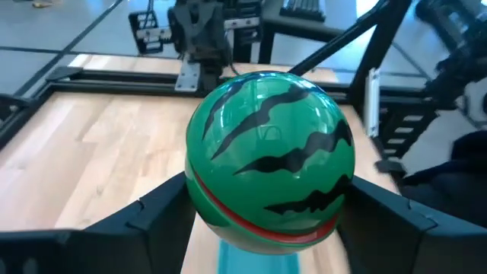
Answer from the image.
Question: How wide should I open the fingers to get around the dark green striped watermelon ball?
Answer: 56 millimeters.

